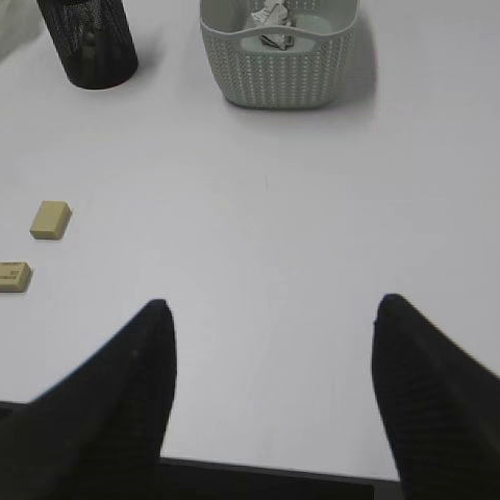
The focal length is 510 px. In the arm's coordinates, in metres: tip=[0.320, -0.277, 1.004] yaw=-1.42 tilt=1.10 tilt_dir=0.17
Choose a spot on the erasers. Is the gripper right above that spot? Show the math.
Erasers: at (4, 277)
Going straight down, the gripper lands: below the picture
Offset right in the picture ≈ -0.209 m
Offset up in the picture ≈ 0.163 m
Picture right, in the arm's axes = (cos(yaw), sin(yaw)) = (cos(-1.42), sin(-1.42)) = (0.150, -0.989)
Picture up, in the arm's axes = (-sin(yaw), cos(yaw)) = (0.989, 0.150)
Move = offset right × picture right + offset up × picture up = -0.209 × (0.150, -0.989) + 0.163 × (0.989, 0.150) = (0.130, 0.231) m
New position = tip + move = (0.320, -0.277) + (0.130, 0.231) = (0.450, -0.046) m
Length of the move = √(0.130² + 0.231²) = 0.265 m
Lined up (within 0.02 m)? 0.265 ≥ 0.02, so no
